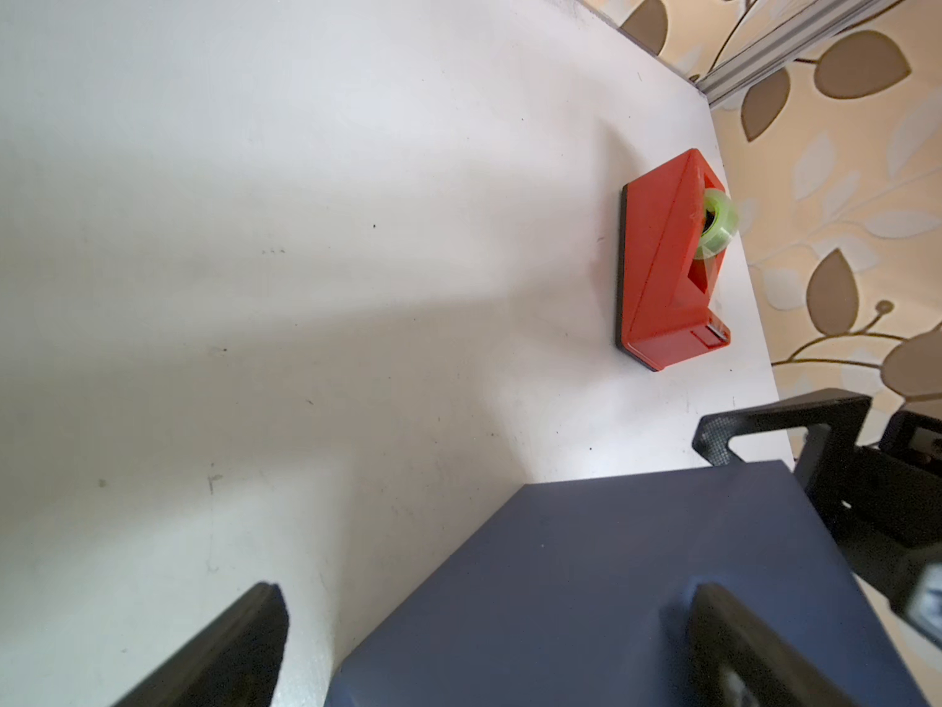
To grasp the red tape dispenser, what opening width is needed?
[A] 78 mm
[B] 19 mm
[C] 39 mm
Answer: A
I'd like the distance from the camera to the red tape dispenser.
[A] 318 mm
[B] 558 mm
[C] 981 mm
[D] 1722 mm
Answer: A
